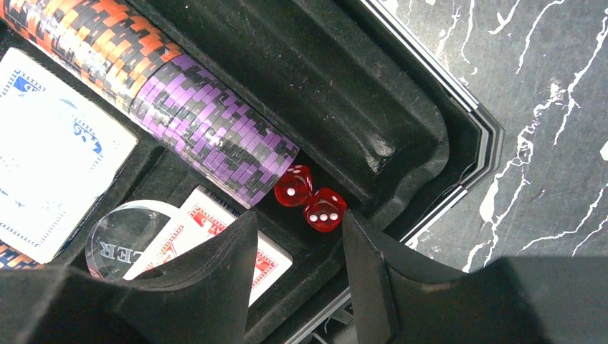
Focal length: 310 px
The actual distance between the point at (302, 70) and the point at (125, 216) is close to 11.5 cm.
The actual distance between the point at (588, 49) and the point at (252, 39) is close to 17.3 cm.
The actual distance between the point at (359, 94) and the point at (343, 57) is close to 2.5 cm.
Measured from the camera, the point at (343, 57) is 13.6 cm away.
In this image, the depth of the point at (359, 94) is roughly 15.6 cm.
